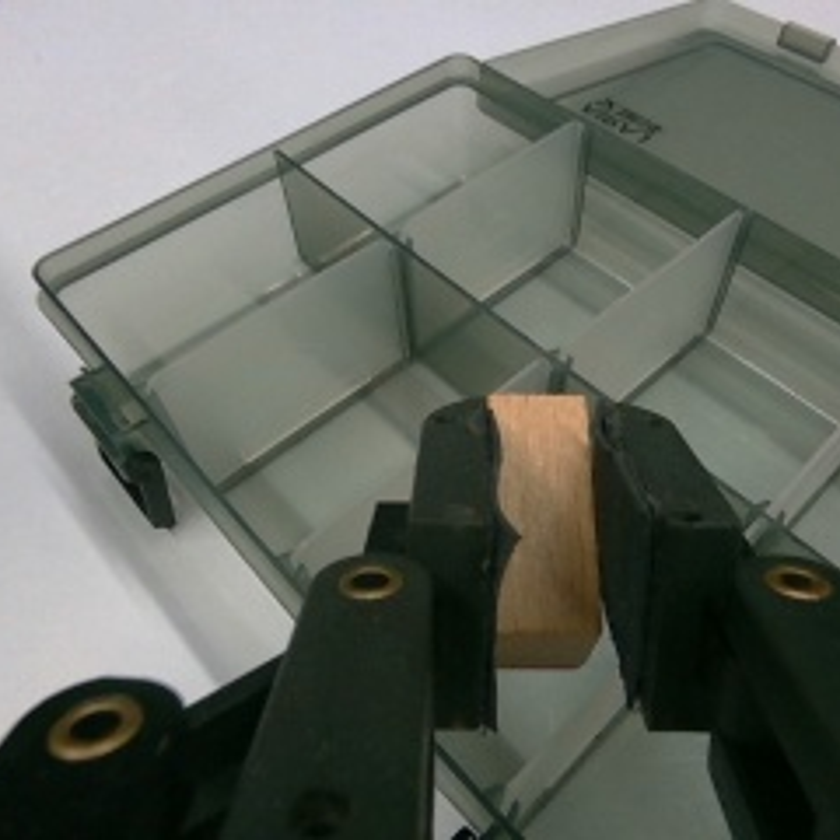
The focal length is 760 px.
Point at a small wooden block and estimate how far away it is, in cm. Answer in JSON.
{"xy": [547, 624], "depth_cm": 8.9}
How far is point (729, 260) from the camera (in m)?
0.181
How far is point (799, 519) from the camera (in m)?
0.172
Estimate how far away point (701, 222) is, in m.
0.184
